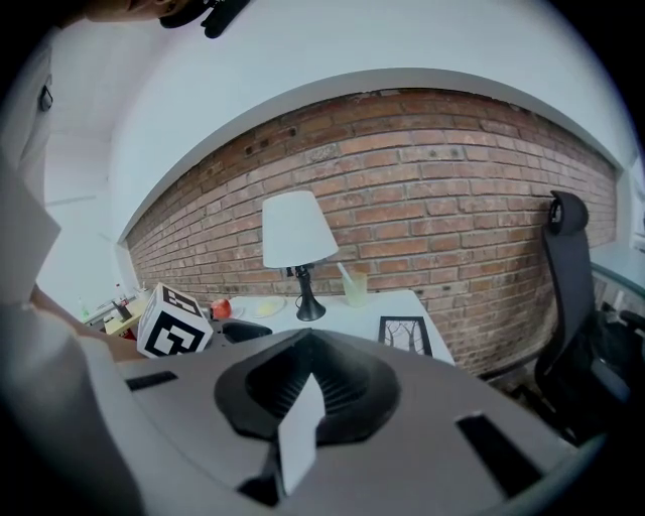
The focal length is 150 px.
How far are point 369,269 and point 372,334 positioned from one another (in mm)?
224

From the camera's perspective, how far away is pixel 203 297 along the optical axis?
79.9 cm

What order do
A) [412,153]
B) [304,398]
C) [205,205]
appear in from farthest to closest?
[205,205]
[412,153]
[304,398]

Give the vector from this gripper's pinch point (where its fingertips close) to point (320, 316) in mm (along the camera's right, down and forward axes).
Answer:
(13, 128, 335)

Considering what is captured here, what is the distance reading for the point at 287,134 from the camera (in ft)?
1.454

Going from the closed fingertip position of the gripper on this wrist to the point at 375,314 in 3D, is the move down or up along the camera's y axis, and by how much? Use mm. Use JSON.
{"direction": "down", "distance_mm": 110}

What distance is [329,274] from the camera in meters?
0.542

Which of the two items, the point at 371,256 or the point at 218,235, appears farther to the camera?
the point at 218,235

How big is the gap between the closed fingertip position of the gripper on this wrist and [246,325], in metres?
0.187

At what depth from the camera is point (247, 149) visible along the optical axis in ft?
1.611

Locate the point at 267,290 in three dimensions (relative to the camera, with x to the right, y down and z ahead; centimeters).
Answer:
(-22.4, 14.7, 63.5)

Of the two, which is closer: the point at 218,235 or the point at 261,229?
the point at 261,229

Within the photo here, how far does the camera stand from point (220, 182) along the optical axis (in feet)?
1.839

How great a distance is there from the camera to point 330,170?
0.449m

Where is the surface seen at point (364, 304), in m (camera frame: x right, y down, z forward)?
(0.141, 0.149, 0.450)

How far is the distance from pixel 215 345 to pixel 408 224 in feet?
1.775

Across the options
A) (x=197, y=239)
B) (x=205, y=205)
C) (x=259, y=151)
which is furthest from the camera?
(x=197, y=239)

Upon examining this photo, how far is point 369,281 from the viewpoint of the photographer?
51.0 centimetres

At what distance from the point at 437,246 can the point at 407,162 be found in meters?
0.281

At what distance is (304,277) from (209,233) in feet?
1.864

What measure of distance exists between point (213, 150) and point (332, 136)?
48.7 centimetres

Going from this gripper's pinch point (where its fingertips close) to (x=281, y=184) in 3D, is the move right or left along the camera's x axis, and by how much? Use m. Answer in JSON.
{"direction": "left", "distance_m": 0.125}

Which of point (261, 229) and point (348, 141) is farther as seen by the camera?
point (261, 229)

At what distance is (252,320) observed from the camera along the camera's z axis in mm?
475

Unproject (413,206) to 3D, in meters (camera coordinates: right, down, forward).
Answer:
(0.291, -0.157, 0.412)

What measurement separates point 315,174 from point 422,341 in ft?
1.773

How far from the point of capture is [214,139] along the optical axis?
0.406 meters
